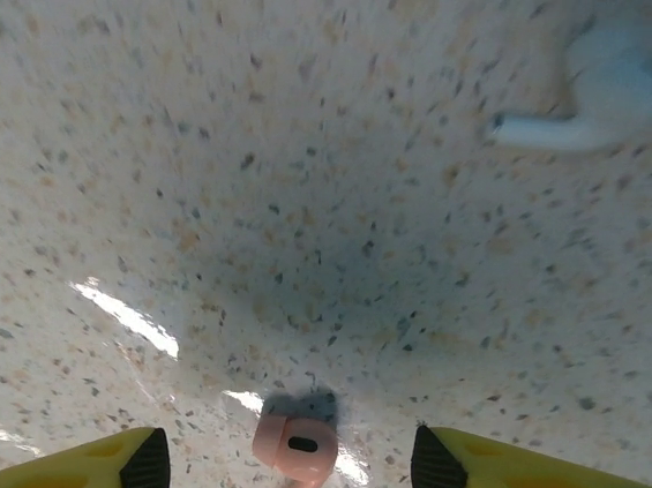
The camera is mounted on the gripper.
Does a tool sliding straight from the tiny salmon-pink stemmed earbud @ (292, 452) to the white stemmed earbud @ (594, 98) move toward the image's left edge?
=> No.
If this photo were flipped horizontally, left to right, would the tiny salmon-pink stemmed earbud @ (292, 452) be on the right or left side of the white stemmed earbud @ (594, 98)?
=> Right.
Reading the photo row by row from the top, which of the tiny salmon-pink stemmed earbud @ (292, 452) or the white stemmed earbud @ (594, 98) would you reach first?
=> The white stemmed earbud.
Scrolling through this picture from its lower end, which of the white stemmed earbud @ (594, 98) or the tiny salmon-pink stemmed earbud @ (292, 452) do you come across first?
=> The tiny salmon-pink stemmed earbud.
